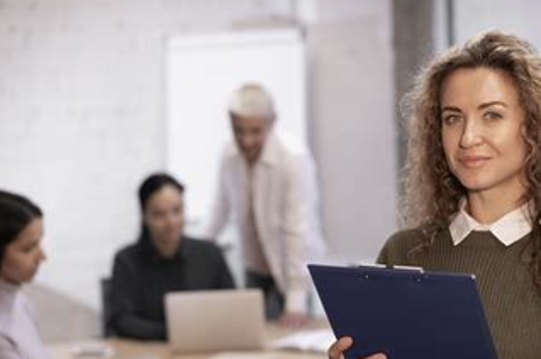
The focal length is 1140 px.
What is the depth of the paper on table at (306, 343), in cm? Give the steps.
Edges: (272, 341), (334, 341)
Physical size ≈ 21.1 cm
Size in the image = 334 - 272 = 62 px
Depth = focal length × physical size / size in the image = 1140 × 21.1 / 62 = 388.0 cm
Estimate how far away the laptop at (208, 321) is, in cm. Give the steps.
Edges: (166, 323), (265, 319)
Physical size ≈ 32.8 cm
Size in the image = √((265 - 166)² + (323 - 319)²) = 99 px
Depth = focal length × physical size / size in the image = 1140 × 32.8 / 99 = 377.7 cm
